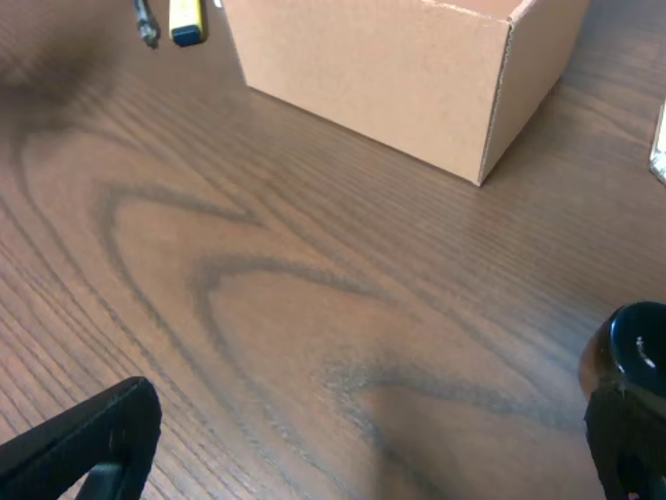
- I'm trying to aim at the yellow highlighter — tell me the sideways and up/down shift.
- 143mm left; 81mm up
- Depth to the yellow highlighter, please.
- 364mm
